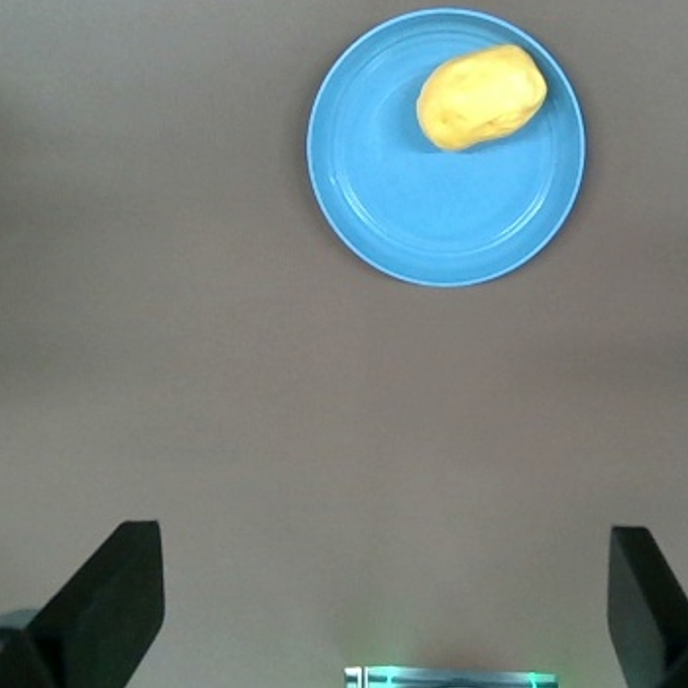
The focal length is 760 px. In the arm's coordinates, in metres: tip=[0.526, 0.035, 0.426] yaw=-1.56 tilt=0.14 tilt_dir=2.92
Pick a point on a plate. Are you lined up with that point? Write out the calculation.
Plate: at (419, 197)
Spot straight below the gripper: (439, 208)
Gap right in the picture ≈ -0.015 m
Gap up in the picture ≈ 0.008 m
Picture right, in the arm's axes = (cos(yaw), sin(yaw)) = (cos(-1.56), sin(-1.56)) = (0.011, -1.000)
Picture up, in the arm's axes = (-sin(yaw), cos(yaw)) = (1.000, 0.011)
Move = gap right * picture right + gap up * picture up = -0.015 * (0.011, -1.000) + 0.008 * (1.000, 0.011) = (0.008, 0.015) m
Target = tip + move = (0.526, 0.035) + (0.008, 0.015) = (0.534, 0.050) m
Length of the move = sqrt(0.008^2 + 0.015^2) = 0.017 m
Lined up (within 0.02 m)? 0.017 < 0.02, so yes
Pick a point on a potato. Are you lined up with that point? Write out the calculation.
Potato: at (480, 95)
Spot straight below the gripper: (439, 208)
Gap right in the picture ≈ 0.029 m
Gap up in the picture ≈ 0.084 m
Picture right, in the arm's axes = (cos(yaw), sin(yaw)) = (cos(-1.56), sin(-1.56)) = (0.011, -1.000)
Picture up, in the arm's axes = (-sin(yaw), cos(yaw)) = (1.000, 0.011)
Move = gap right * picture right + gap up * picture up = 0.029 * (0.011, -1.000) + 0.084 * (1.000, 0.011) = (0.084, -0.028) m
Target = tip + move = (0.526, 0.035) + (0.084, -0.028) = (0.610, 0.007) m
Length of the move = sqrt(0.084^2 + (-0.028)^2) = 0.089 m
Lined up (within 0.02 m)? 0.089 >= 0.02, so no
